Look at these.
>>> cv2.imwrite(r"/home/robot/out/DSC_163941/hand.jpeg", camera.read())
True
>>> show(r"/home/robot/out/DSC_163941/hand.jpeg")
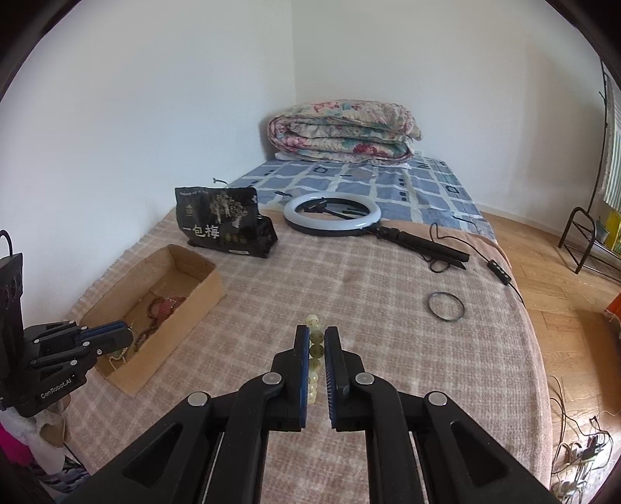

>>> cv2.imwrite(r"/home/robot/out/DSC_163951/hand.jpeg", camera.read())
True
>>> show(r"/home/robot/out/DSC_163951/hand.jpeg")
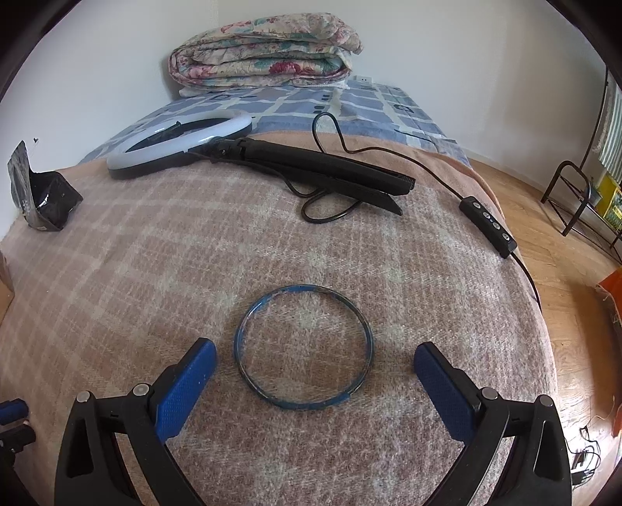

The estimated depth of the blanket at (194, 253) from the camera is 154 mm.
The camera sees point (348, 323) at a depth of 125 mm.
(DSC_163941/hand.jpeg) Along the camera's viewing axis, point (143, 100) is 426 mm out.
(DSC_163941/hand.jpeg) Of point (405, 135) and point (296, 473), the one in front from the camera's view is point (296, 473).
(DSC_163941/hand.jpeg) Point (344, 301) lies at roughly 382 mm from the camera.
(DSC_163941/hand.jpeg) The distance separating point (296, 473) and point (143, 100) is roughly 883 mm.
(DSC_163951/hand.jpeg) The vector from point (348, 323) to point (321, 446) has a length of 65 mm.
